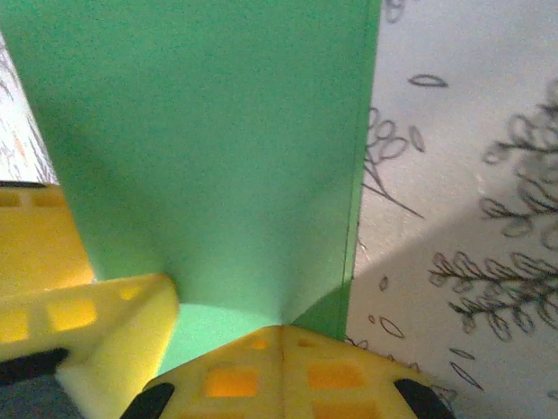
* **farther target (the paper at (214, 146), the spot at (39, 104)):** The spot at (39, 104)
